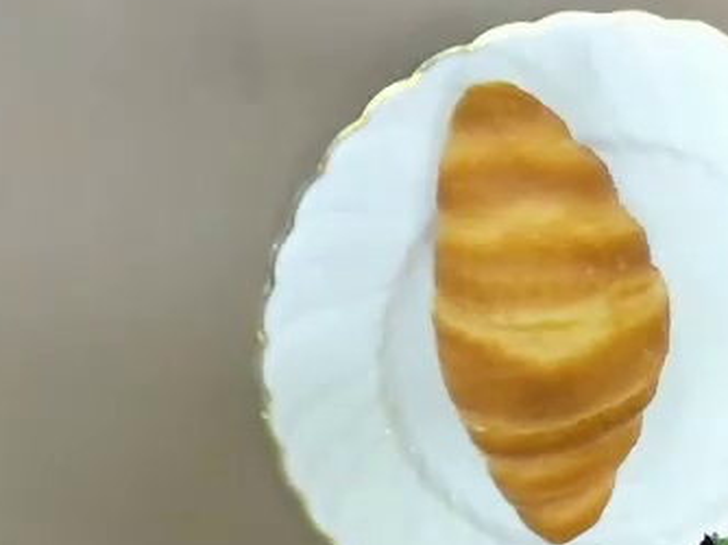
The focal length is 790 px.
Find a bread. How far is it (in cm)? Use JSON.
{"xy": [550, 304], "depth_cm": 20.8}
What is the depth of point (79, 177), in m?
0.251
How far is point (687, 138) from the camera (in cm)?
22.3
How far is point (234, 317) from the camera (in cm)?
26.4
